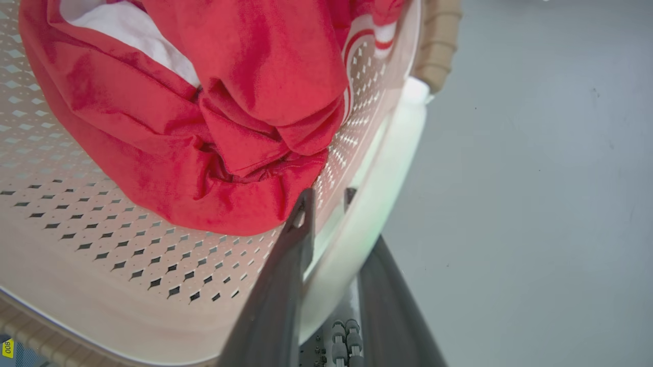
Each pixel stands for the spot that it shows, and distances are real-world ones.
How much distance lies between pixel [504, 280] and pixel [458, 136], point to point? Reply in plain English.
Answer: Between pixel [504, 280] and pixel [458, 136], the distance is 26.6 cm.
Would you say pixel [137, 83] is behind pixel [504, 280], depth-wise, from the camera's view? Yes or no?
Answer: No.
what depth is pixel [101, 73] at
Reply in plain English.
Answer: Measured from the camera, pixel [101, 73] is 19.0 cm away.
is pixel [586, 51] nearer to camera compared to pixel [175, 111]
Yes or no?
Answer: No.
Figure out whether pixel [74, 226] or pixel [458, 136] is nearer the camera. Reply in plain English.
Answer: Between pixel [458, 136] and pixel [74, 226], the one that comes first in depth is pixel [74, 226].
